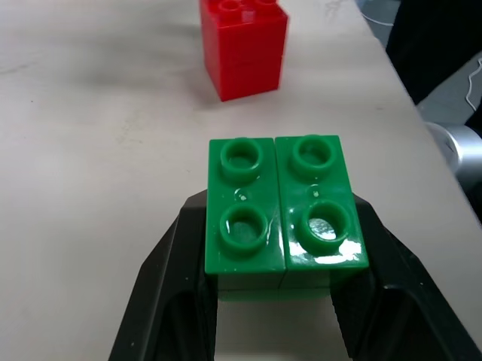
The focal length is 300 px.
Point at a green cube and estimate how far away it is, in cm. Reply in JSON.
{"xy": [245, 259], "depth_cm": 6.2}
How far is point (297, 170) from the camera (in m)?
0.071
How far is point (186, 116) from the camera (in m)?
0.136
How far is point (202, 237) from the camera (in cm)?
7.1
